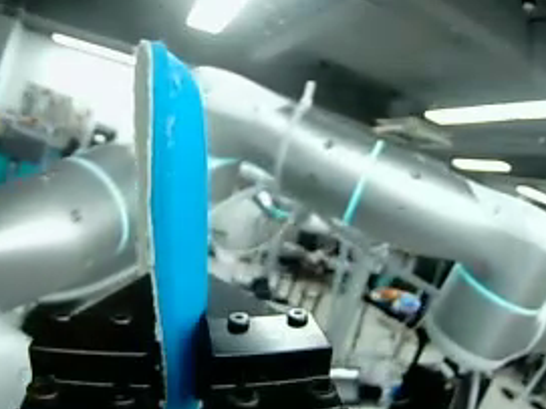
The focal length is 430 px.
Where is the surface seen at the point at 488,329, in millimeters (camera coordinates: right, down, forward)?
(244, 146, 419)

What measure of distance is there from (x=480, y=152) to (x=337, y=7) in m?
3.852

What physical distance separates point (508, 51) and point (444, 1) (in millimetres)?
777

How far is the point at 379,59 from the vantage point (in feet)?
13.167

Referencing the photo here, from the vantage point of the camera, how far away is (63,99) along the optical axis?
4.121 m

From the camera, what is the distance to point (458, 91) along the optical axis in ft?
13.702

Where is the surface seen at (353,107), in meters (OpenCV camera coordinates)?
(1.018, -1.148, 5.121)

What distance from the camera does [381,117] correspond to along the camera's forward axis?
520.6 cm

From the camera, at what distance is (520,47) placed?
290.8cm

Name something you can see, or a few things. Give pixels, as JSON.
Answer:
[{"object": "insole", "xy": [172, 297]}]

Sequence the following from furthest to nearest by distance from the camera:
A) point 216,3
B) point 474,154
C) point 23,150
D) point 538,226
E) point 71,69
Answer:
1. point 474,154
2. point 71,69
3. point 216,3
4. point 23,150
5. point 538,226

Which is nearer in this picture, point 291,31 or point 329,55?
point 291,31

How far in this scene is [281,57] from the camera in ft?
15.582

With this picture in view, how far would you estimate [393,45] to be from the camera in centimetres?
361.6

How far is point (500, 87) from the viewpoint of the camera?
3.711m

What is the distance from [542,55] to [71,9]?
4.885 meters

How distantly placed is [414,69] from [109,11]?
340.7 centimetres

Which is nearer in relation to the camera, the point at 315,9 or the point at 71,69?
the point at 315,9
